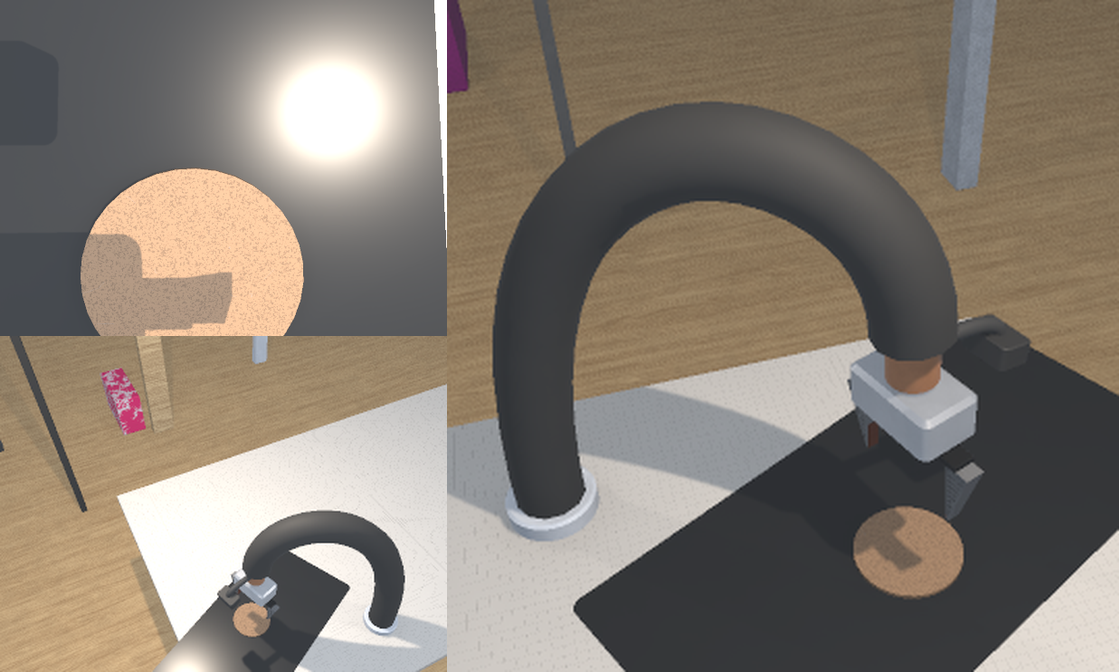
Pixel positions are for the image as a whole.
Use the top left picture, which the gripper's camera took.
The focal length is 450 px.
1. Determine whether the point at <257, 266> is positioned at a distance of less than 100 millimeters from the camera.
Nope.
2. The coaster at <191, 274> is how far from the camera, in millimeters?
207 millimeters.
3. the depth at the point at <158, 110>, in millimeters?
200 millimeters.
